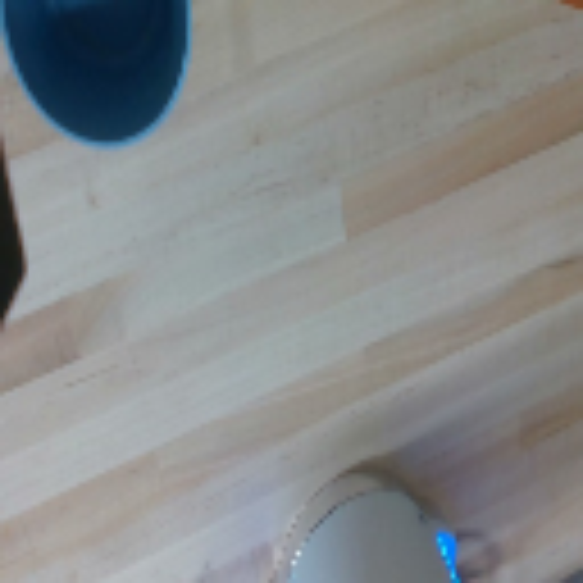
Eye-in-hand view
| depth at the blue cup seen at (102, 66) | 0.320 m. |
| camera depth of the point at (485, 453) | 0.517 m. |
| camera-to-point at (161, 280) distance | 0.384 m. |
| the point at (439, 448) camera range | 0.501 m. |
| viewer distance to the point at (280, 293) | 0.412 m. |
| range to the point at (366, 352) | 0.449 m. |
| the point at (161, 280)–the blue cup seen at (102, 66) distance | 0.112 m. |
